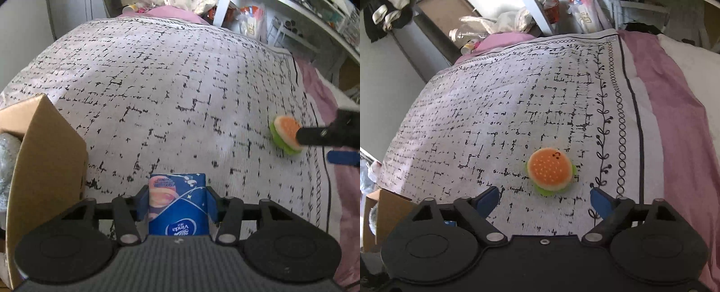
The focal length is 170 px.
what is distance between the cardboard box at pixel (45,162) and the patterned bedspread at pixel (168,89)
7.4 inches
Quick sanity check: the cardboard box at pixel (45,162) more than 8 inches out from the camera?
No
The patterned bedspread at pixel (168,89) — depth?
9.0 inches
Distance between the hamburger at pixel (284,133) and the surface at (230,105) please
3.4 inches
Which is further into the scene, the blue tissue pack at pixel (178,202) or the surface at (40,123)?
The blue tissue pack at pixel (178,202)
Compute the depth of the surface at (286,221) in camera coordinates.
2.4 inches
